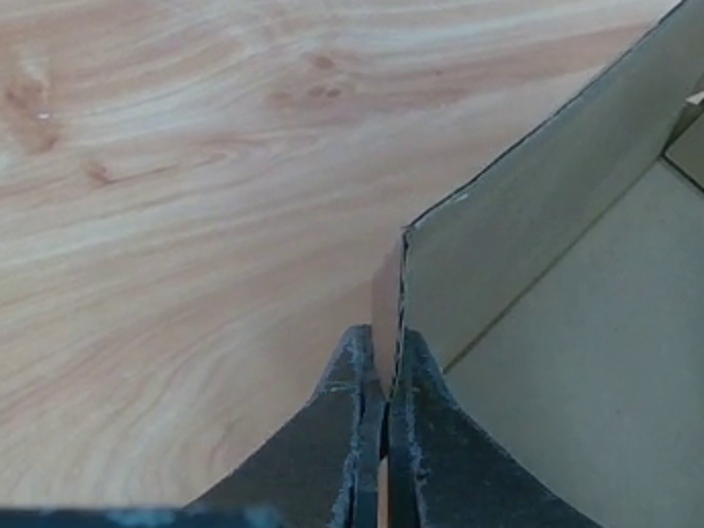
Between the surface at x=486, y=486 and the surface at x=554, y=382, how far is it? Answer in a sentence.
distance from the surface at x=554, y=382 to the surface at x=486, y=486 is roughly 0.153 m
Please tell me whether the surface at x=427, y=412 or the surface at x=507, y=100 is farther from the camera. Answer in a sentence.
From the camera's viewpoint, the farther of the surface at x=427, y=412 and the surface at x=507, y=100 is the surface at x=507, y=100.
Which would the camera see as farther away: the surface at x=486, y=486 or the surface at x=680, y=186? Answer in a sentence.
In this photo, of the surface at x=486, y=486 and the surface at x=680, y=186, the more distant one is the surface at x=680, y=186.
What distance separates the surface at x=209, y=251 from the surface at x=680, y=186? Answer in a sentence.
The straight-line distance between the surface at x=209, y=251 and the surface at x=680, y=186 is 0.139 m.
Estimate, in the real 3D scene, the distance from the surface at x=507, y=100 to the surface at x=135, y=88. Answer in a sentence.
The estimated distance from the surface at x=135, y=88 to the surface at x=507, y=100 is 0.118 m.
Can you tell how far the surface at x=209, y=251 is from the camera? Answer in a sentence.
Seen from the camera, the surface at x=209, y=251 lies at a depth of 0.260 m.
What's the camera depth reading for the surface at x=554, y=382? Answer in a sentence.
Seen from the camera, the surface at x=554, y=382 lies at a depth of 0.232 m.
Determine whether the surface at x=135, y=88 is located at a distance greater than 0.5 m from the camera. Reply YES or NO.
NO.
